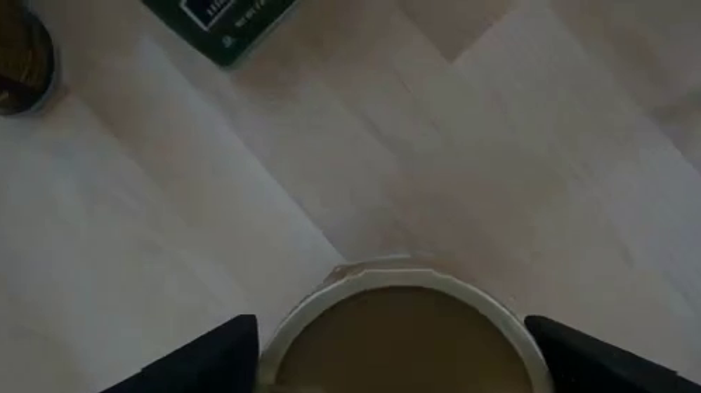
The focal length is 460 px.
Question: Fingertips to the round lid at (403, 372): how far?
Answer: 0.9 inches.

